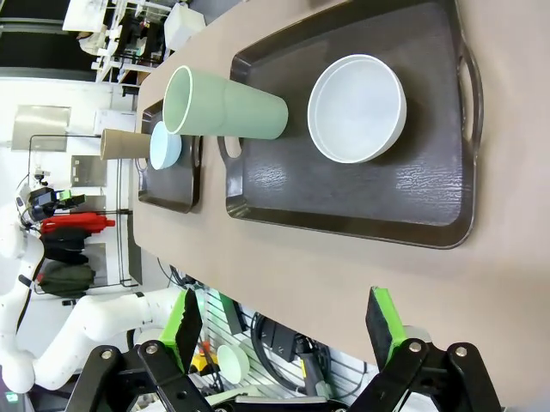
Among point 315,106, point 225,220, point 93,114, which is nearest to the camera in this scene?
point 315,106

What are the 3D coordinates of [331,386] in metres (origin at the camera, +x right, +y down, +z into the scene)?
(0.110, 0.367, 0.582)

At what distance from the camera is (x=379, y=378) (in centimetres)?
8.1

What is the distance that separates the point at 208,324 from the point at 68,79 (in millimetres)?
3789

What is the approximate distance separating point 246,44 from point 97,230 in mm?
3900

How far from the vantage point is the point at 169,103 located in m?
0.381

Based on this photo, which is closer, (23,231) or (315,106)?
(315,106)

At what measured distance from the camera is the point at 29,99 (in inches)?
108.21

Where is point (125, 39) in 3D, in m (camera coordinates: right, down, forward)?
(-1.360, -1.532, 2.246)

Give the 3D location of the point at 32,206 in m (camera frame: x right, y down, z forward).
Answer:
(-0.687, -0.016, 0.679)

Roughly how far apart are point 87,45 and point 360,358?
3.479 m

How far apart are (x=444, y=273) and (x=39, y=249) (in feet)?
3.195

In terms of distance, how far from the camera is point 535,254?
212mm

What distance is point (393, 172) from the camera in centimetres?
32.0

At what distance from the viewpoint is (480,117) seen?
0.217 m

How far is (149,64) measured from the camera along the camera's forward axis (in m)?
2.748

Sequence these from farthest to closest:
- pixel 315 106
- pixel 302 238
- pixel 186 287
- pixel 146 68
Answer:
pixel 146 68, pixel 186 287, pixel 302 238, pixel 315 106

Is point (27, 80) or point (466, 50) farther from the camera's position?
point (27, 80)

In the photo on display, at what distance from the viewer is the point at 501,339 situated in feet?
0.759

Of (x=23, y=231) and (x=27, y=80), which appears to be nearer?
(x=23, y=231)

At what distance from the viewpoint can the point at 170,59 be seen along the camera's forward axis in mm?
783

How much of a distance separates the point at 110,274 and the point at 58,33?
3358 millimetres

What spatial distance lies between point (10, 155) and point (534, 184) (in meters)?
4.307
